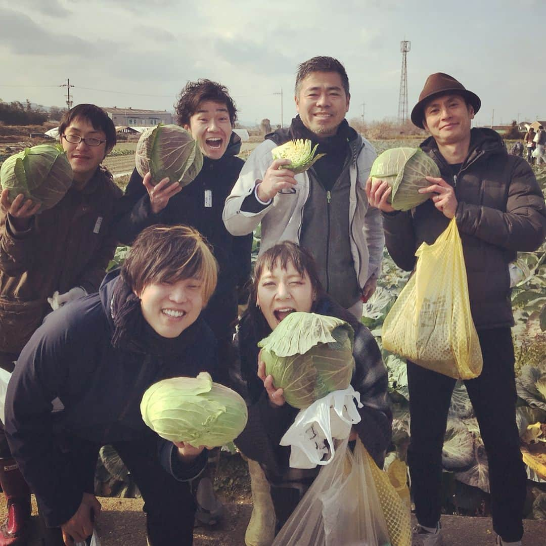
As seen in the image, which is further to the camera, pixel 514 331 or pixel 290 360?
pixel 514 331

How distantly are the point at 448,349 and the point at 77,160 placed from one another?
194 cm

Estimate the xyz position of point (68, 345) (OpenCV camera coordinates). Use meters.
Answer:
(-0.78, 0.28, 1.89)

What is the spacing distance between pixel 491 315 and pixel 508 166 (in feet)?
2.24

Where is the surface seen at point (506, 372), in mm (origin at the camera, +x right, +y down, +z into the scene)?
(1054, 450, 2236)

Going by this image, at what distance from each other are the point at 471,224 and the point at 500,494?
4.13 ft

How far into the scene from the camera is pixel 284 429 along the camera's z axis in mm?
2182

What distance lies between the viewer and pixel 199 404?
5.65ft

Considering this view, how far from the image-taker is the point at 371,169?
7.80ft

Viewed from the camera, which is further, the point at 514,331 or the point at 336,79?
the point at 514,331

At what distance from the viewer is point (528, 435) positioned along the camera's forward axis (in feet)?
10.4

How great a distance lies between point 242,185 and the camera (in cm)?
260

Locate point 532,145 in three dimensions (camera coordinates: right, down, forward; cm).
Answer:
(1101, -540, 2108)

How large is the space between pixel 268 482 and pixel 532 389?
220 centimetres

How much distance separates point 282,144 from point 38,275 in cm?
140

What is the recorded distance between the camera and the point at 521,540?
8.02ft

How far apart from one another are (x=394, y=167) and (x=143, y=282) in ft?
3.95

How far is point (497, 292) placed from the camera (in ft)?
7.34

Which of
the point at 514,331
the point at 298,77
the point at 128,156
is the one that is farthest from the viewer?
the point at 128,156

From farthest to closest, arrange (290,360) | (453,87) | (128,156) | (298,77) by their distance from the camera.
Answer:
(128,156)
(298,77)
(453,87)
(290,360)

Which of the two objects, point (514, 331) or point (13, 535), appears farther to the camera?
point (514, 331)

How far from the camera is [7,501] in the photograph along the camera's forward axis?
261 centimetres

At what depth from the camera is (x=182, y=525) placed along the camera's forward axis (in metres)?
2.19
